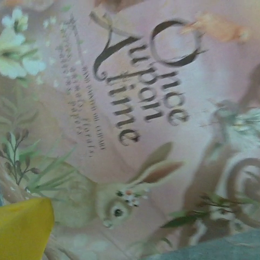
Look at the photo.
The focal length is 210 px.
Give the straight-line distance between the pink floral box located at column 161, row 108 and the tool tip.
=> About 0.050 meters straight-line.
